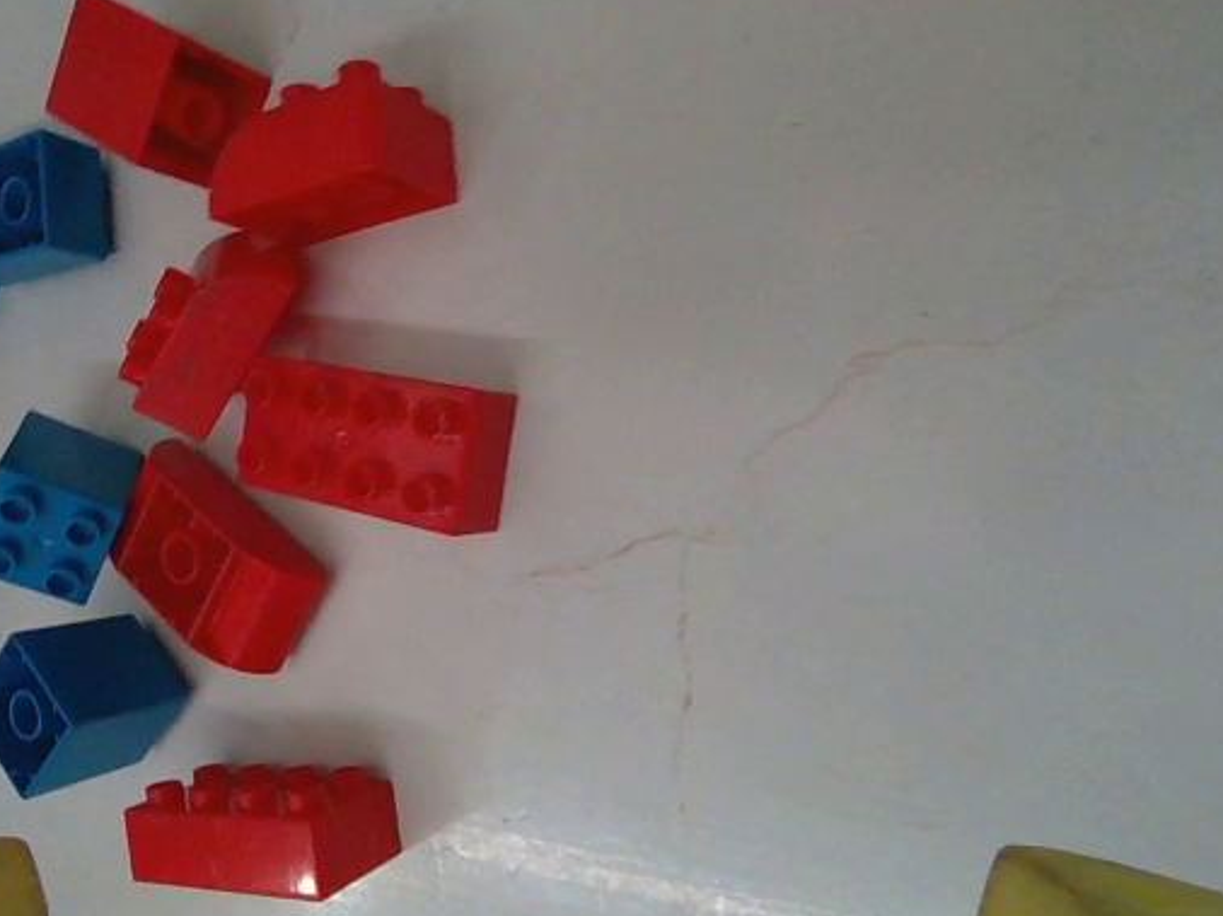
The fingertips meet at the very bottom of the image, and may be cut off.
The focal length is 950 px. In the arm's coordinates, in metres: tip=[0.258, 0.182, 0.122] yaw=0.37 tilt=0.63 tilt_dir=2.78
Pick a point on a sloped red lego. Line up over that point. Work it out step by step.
Sloped red lego: pixel (264, 830)
Going straight down, the gripper lands at: (773, 689)
Gap right in the image ≈ -0.107 m
Gap up in the image ≈ -0.038 m
Image right, in the arm's axes = (cos(yaw), sin(yaw)) = (cos(0.37), sin(0.37)) = (0.932, 0.362)
Image up, in the arm's axes = (-sin(yaw), cos(yaw)) = (-0.362, 0.932)
Move = gap right · image right + gap up · image up = -0.107 · (0.932, 0.362) + (-0.038) · (-0.362, 0.932) = (-0.086, -0.074) m
New position = tip + move = (0.258, 0.182) + (-0.086, -0.074) = (0.172, 0.108) m
Length of the move = √((-0.086)² + (-0.074)²) = 0.113 m
Lined up before the move (within 0.02 m)? 0.113 ≥ 0.02, so no
